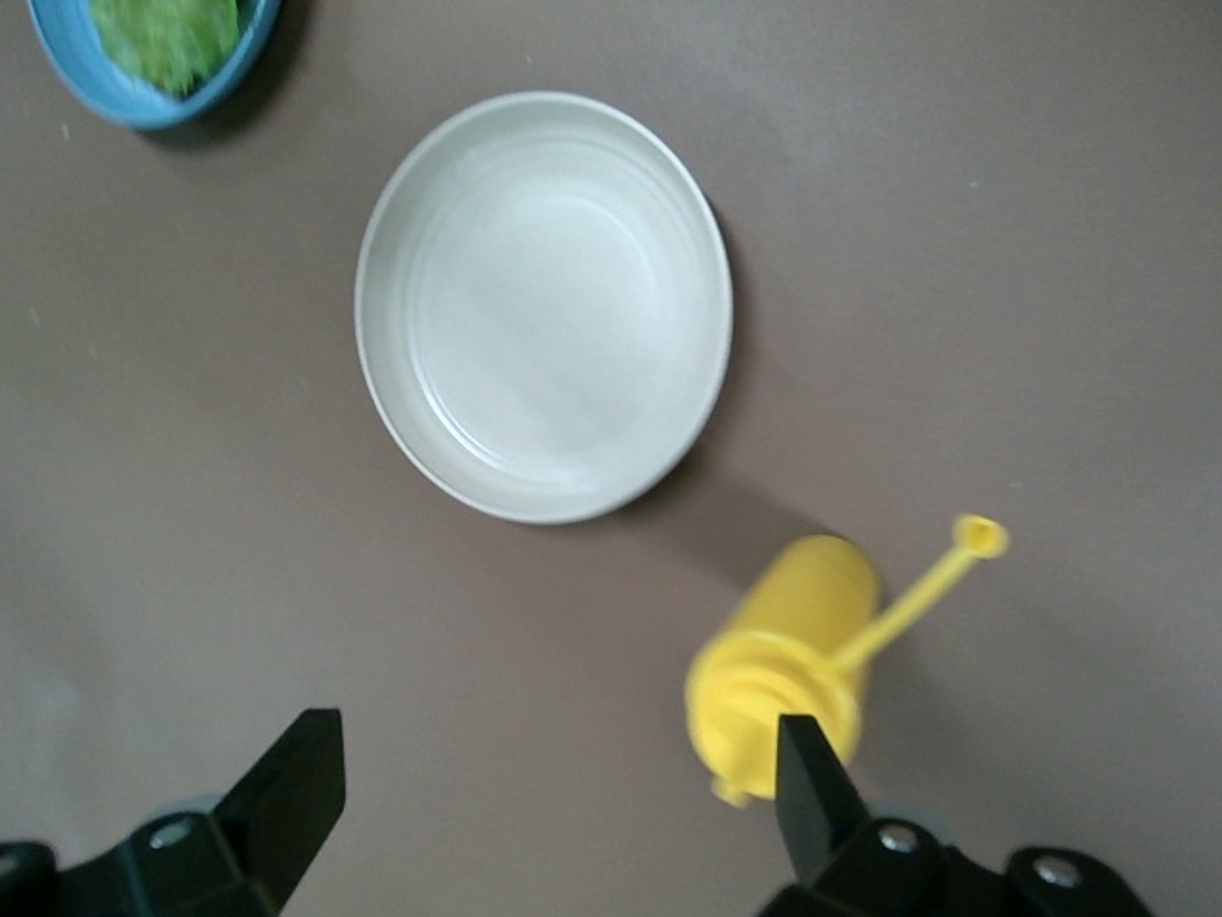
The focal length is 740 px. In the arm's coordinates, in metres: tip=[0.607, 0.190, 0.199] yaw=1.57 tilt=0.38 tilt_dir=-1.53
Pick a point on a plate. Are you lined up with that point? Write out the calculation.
Plate: at (545, 306)
Going straight down, the gripper lands at: (743, 536)
Gap right in the image ≈ -0.098 m
Gap up in the image ≈ 0.109 m
Image right, in the arm's axes = (cos(yaw), sin(yaw)) = (cos(1.57), sin(1.57)) = (0.001, 1.000)
Image up, in the arm's axes = (-sin(yaw), cos(yaw)) = (-1.000, 0.001)
Move = gap right × image right + gap up × image up = -0.098 × (0.001, 1.000) + 0.109 × (-1.000, 0.001) = (-0.109, -0.098) m
New position = tip + move = (0.607, 0.190) + (-0.109, -0.098) = (0.498, 0.092) m
Length of the move = √((-0.109)² + (-0.098)²) = 0.147 m
Lined up (within 0.02 m)? 0.147 ≥ 0.02, so no
